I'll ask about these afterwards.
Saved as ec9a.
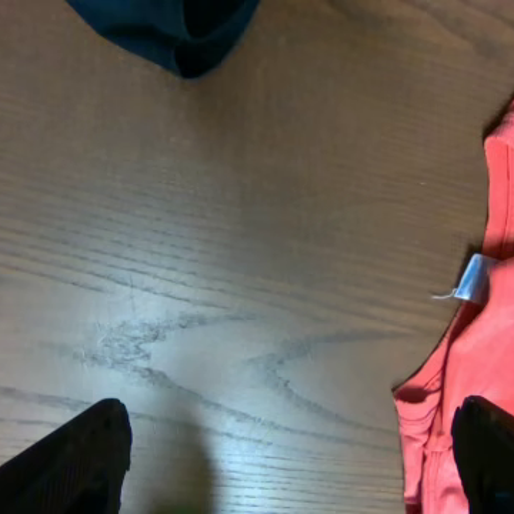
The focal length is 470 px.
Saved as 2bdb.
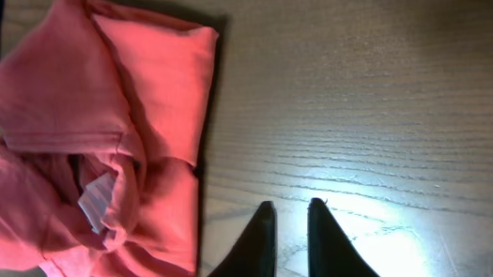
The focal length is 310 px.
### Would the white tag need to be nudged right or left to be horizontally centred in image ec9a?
left

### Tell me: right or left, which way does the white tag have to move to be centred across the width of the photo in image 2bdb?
right

